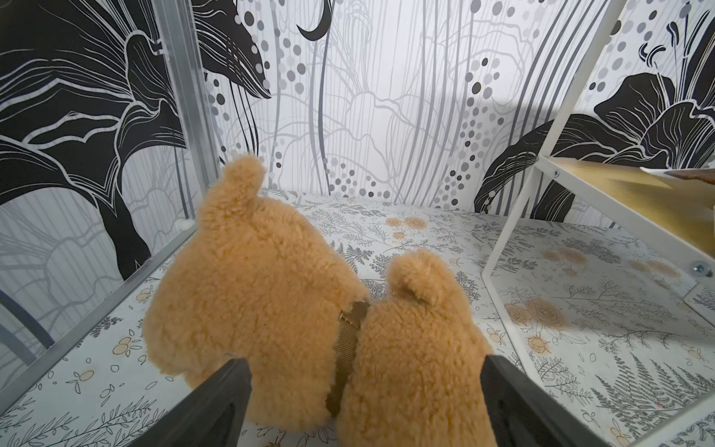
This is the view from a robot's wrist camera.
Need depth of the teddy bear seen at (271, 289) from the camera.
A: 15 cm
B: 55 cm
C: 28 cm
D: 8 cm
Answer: A
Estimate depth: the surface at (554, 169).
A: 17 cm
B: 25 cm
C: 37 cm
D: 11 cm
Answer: B
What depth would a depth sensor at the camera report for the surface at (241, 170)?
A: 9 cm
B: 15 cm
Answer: B
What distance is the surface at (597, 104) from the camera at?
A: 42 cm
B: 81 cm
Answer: A
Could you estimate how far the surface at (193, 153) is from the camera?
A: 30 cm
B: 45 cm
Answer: B
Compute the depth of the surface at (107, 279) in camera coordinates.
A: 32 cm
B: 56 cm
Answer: A
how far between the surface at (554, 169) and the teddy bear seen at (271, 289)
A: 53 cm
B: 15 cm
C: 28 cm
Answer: C
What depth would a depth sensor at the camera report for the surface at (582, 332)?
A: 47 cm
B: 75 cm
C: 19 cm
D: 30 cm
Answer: D
